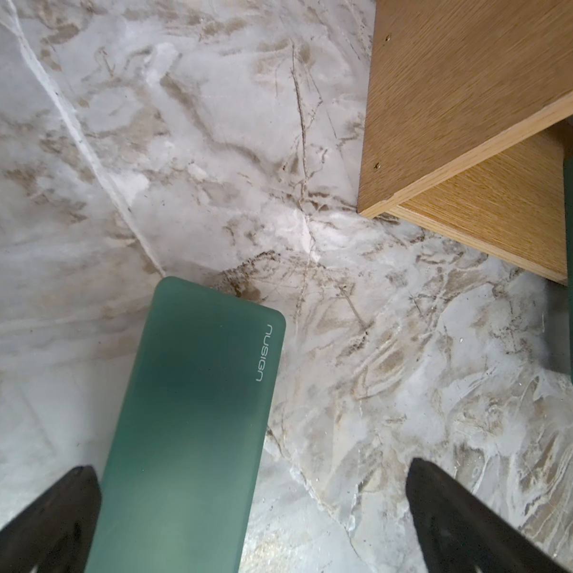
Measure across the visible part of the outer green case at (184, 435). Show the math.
Physical size ≈ 6.3 cm
Opposite edges: (118, 422), (261, 451)
Apparent size = √((261 − 118)² + (451 − 422)²) = 146 px
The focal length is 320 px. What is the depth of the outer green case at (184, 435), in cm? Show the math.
Distance = focal length × physical size / apparent size = 320 × 6.3 / 146 = 13.8 cm
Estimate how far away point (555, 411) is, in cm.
28.2
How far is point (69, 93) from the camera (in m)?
0.165
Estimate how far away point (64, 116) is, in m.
0.163
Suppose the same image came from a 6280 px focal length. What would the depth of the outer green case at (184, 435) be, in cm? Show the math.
Distance = focal length × physical size / apparent size = 6280 × 6.3 / 146 = 271.0 cm
